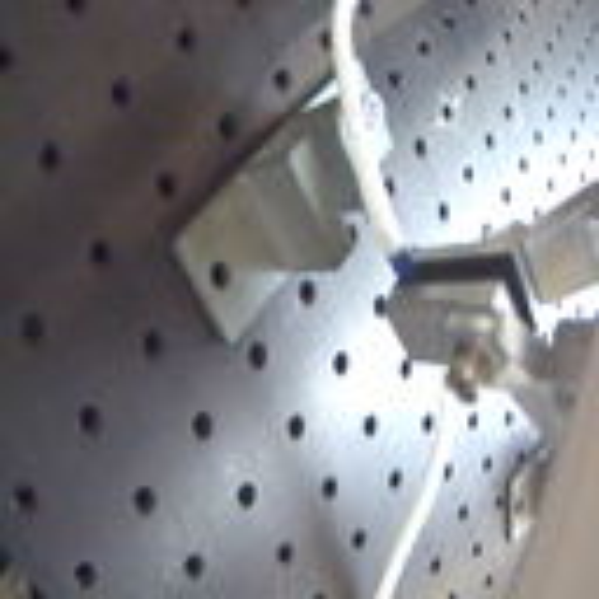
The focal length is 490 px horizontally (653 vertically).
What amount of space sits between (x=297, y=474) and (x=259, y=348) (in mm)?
36

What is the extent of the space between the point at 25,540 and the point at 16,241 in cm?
6.1

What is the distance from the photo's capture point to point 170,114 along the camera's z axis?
13.8 cm

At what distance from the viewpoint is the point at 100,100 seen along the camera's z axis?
0.125 meters

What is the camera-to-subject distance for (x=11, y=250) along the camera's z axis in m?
0.112

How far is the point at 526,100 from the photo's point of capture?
256mm

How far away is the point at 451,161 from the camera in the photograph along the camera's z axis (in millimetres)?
213

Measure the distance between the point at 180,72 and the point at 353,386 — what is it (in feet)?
0.337

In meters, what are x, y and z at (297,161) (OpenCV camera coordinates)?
(-0.002, -0.028, 0.130)

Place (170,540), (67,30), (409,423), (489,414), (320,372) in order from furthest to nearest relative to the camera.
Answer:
(489,414) > (409,423) > (320,372) > (170,540) > (67,30)

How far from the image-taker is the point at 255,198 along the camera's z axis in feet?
0.491

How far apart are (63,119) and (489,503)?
23.5cm

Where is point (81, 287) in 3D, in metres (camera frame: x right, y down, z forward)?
(-0.060, -0.003, 0.124)

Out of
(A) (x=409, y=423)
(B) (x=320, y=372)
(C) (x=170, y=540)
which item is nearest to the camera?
(C) (x=170, y=540)

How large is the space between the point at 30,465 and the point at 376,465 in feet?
0.416

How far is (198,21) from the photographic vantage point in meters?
0.141

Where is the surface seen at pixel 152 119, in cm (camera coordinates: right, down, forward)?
(-4.4, -4.0, 13.4)

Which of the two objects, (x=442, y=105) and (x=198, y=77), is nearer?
(x=198, y=77)

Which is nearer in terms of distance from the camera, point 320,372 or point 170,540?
point 170,540

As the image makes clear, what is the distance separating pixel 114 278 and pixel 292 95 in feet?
0.248

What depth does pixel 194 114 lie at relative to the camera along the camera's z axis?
14.2 cm

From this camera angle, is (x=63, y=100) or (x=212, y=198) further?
(x=212, y=198)

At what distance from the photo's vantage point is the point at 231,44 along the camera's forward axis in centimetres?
14.8
